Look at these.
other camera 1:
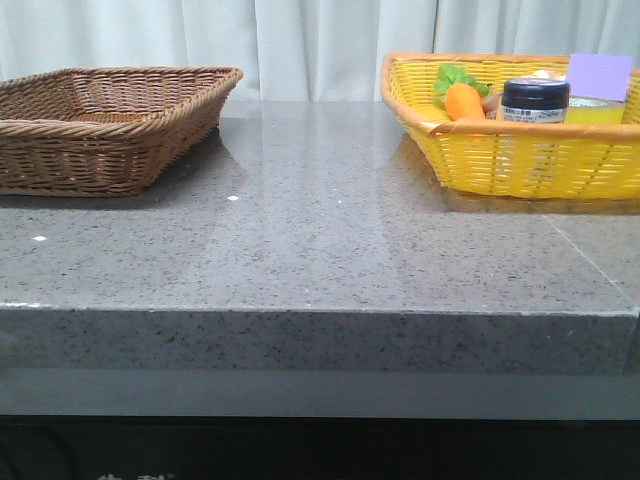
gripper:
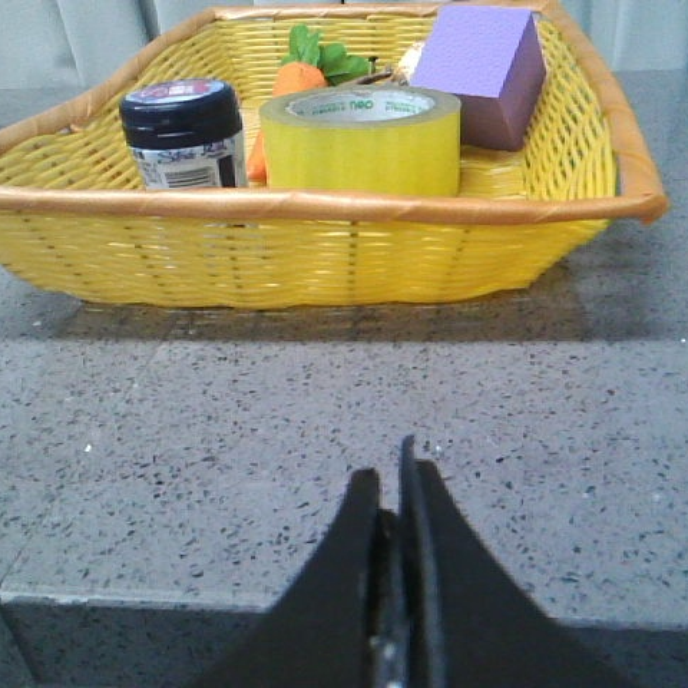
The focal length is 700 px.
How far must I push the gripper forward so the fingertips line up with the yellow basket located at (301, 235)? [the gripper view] 0.153m
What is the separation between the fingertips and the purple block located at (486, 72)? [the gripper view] 0.350m
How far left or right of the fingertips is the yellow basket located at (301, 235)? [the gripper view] 0.033m to the left
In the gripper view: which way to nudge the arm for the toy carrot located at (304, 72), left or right left
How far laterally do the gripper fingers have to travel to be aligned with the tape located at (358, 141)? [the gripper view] 0.016m to the left
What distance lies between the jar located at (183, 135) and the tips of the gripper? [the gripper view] 0.214m
